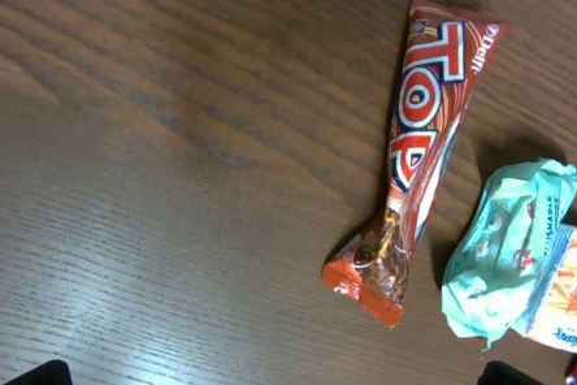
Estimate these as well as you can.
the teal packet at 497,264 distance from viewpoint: 24.5 cm
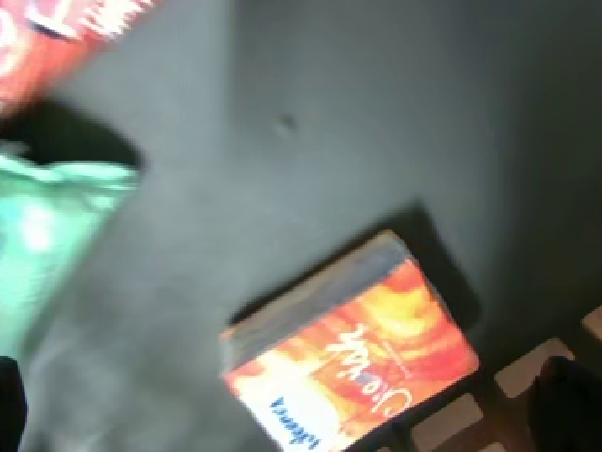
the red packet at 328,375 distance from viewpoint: 18.2 cm
